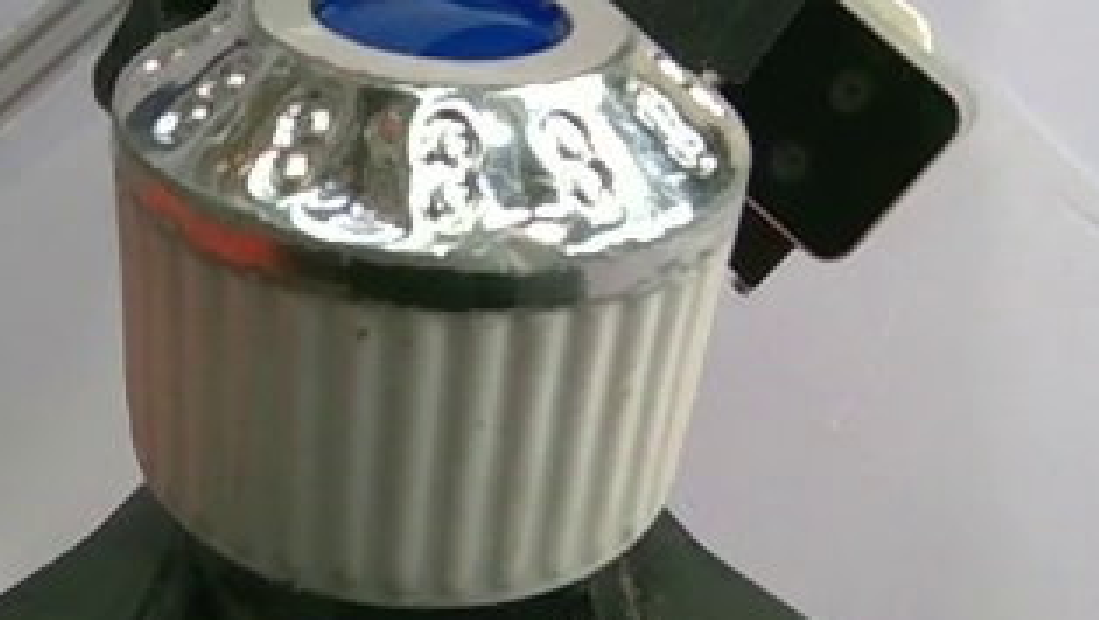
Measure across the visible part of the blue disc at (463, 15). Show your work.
Physical size ≈ 1.7 cm
Opposite edges: (316, 15), (568, 15)
Apparent size = 568 − 316 = 252 px
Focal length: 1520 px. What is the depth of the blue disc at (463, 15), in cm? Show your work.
Depth = focal length × physical size / apparent size = 1520 × 1.7 / 252 = 10.3 cm
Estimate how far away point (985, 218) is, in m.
0.735
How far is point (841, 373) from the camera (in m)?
0.735
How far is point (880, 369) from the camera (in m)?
0.729
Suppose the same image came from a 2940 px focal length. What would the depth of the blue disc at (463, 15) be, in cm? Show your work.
Depth = focal length × physical size / apparent size = 2940 × 1.7 / 252 = 19.8 cm
